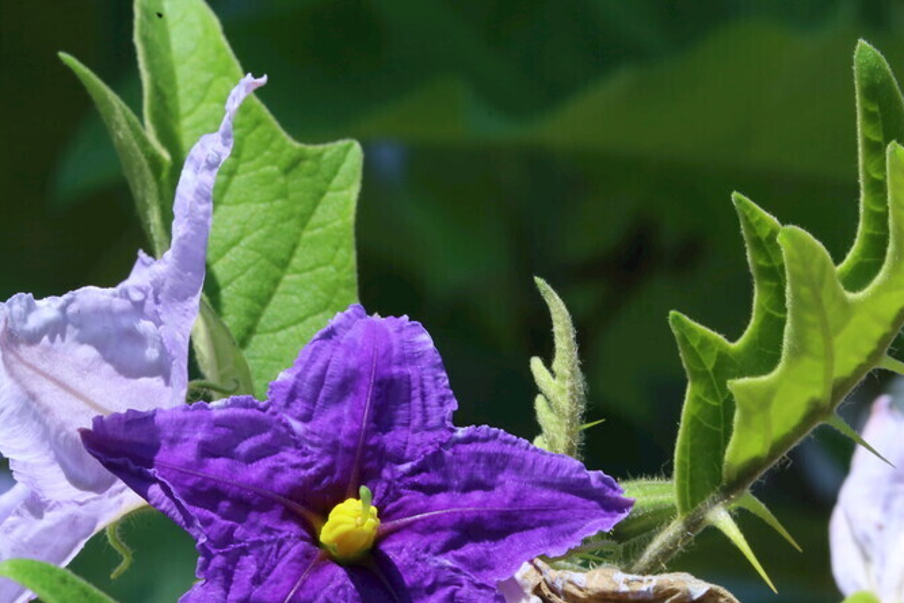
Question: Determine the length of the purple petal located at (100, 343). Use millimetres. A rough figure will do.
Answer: About 37 mm

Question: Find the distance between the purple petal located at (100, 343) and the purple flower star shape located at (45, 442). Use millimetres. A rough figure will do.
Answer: About 9 mm

